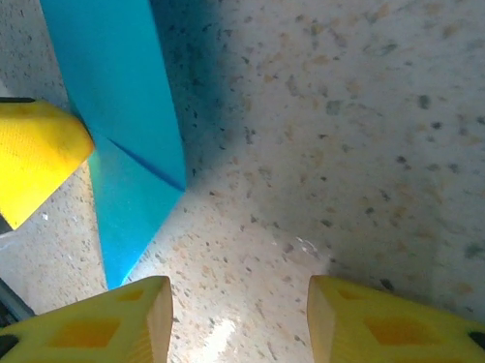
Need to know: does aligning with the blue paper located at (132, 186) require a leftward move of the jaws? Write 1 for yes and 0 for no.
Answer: 1
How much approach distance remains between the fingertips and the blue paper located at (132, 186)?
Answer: 5.1 cm.
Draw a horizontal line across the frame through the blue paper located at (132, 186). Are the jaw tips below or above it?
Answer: Below.
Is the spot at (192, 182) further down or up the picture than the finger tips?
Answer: Up.
